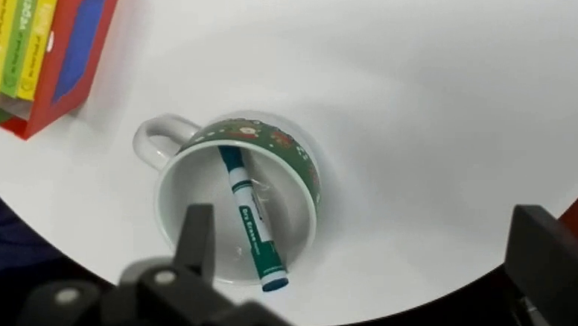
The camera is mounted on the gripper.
How far would I have to move to get from the marker at (252, 218) to the surface at (536, 270) in a straight line?
Options: 16.7 centimetres | 45.0 centimetres | 27.4 centimetres
-> 27.4 centimetres
How far would I have to move to get from the surface at (389, 116) to the surface at (172, 92) in a straight line?
Options: 34.1 centimetres | 18.1 centimetres | 5.1 centimetres | 9.7 centimetres
-> 18.1 centimetres
How far would I have to move to get from the surface at (433, 198) to the surface at (271, 7) in a straight line?
Options: 20.7 centimetres | 30.6 centimetres
-> 20.7 centimetres
How far would I have to move to get from the surface at (104, 40) to the surface at (211, 222) in a straight line?
Options: 17.1 centimetres | 34.9 centimetres | 4.1 centimetres | 8.4 centimetres
-> 34.9 centimetres
From this vantage point, how far off is the surface at (211, 222)?
Options: 14.4 centimetres | 8.2 centimetres
-> 14.4 centimetres
Which sits in front relative to the camera, the surface at (536, 270) or the surface at (271, 7)?
Options: the surface at (271, 7) | the surface at (536, 270)
-> the surface at (536, 270)
